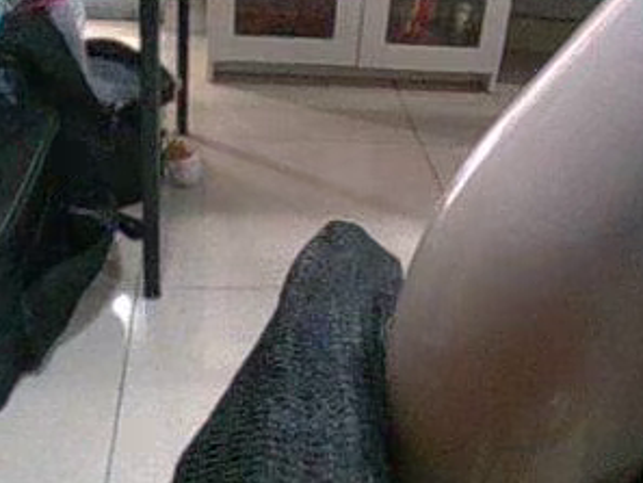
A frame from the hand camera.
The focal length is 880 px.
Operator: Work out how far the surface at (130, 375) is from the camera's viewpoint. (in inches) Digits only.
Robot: 46.0
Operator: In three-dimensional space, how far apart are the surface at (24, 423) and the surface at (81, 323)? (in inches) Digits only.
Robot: 7.7
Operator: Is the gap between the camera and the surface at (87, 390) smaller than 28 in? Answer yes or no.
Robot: no
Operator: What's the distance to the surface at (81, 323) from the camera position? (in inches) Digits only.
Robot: 49.4
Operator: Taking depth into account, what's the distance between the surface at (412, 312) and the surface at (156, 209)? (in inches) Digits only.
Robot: 47.2
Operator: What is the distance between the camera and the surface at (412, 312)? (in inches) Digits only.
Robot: 2.5
